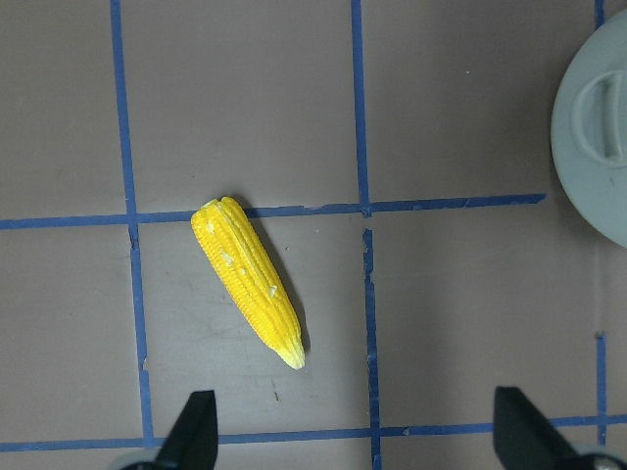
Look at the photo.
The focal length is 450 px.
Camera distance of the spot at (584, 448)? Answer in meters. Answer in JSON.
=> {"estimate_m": 0.476}
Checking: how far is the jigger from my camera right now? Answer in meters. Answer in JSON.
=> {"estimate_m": null}
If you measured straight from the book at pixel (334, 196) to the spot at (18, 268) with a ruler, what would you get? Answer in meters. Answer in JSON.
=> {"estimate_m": null}
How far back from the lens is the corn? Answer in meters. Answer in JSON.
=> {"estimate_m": 0.424}
